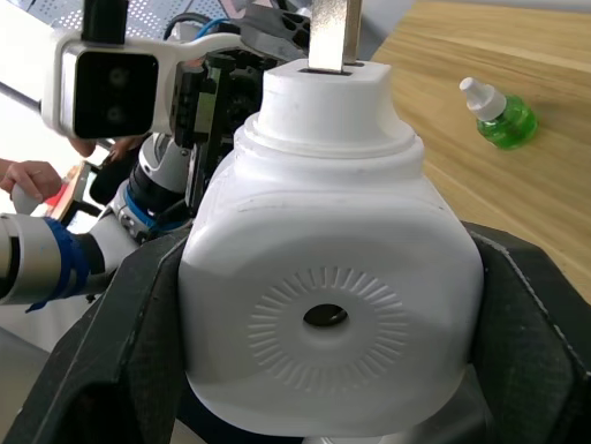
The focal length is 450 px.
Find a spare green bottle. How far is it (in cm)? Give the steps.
Location: (501, 117)
Edge pixels: (477, 128), (509, 96)
Span in the image = √((509 − 477)² + (128 − 96)²) = 45 px
Actual span ≈ 3.8 cm
Depth = focal length × actual span / span in the image = 450 × 3.8 / 45 = 38.0 cm
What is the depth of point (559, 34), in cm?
43.1
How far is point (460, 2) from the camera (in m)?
0.625
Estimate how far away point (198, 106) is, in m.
0.201
